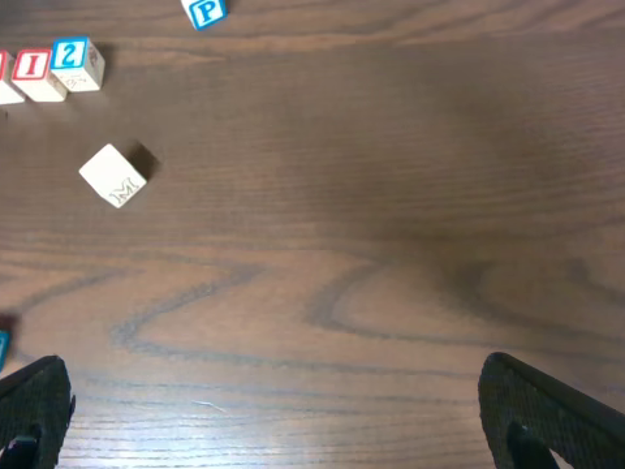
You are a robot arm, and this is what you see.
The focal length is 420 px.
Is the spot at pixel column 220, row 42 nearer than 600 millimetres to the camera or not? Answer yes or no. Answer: Yes
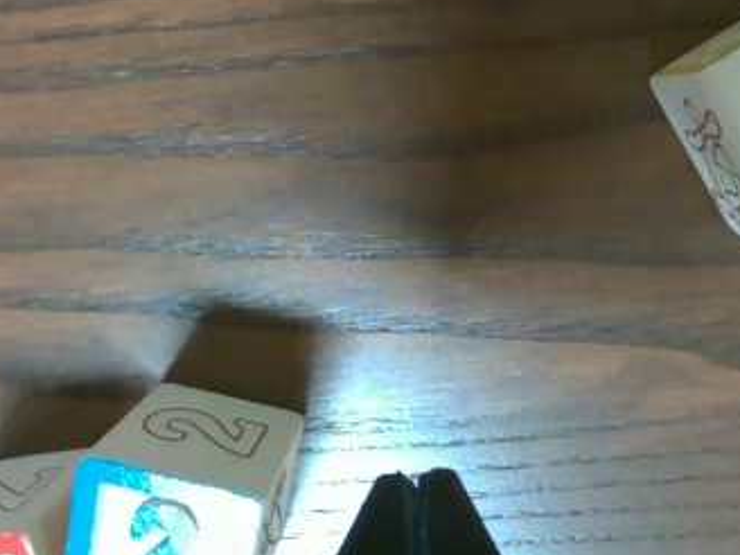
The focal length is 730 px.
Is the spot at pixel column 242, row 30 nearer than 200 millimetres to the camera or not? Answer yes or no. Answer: Yes
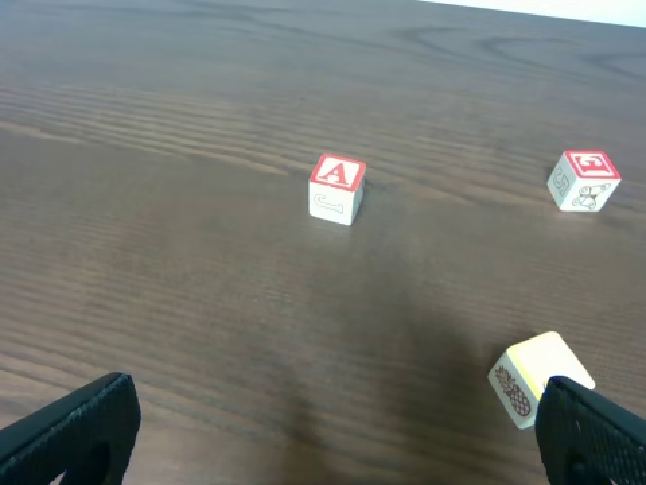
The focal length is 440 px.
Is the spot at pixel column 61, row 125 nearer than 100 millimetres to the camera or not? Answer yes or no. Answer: No
